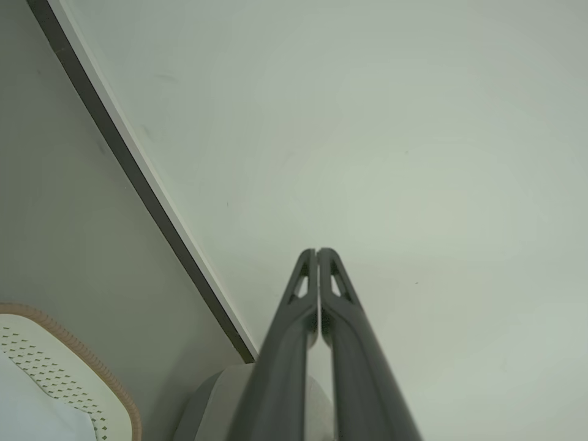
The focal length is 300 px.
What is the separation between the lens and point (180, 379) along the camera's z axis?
2.364 ft

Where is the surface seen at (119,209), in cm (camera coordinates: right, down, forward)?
(-38.4, -2.3, 67.1)

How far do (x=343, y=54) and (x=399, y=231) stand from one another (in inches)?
15.49

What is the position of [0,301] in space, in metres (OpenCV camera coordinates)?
(-0.412, 0.114, 0.413)

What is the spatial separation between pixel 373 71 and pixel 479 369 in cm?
95.1

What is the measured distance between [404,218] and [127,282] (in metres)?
0.628

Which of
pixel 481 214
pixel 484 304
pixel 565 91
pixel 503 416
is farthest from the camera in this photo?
pixel 503 416

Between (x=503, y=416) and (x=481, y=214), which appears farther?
(x=503, y=416)

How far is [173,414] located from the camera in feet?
2.199

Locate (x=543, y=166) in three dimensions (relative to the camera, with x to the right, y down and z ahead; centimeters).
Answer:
(51.2, -11.1, 57.2)

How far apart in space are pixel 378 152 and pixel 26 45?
2.228 feet

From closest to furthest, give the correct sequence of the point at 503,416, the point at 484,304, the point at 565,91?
the point at 565,91
the point at 484,304
the point at 503,416

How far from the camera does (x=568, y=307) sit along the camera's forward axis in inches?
28.74

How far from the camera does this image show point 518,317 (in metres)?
0.772

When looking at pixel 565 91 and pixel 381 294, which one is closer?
pixel 565 91

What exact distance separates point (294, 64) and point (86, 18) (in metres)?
0.390

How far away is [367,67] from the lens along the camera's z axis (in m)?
0.536

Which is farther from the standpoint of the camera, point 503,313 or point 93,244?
point 503,313

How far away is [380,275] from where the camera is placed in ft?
2.501

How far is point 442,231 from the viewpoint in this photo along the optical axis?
0.677 metres

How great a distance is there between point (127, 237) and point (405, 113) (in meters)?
0.641

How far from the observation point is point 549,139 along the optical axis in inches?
21.53

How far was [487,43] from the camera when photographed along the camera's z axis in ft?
1.611
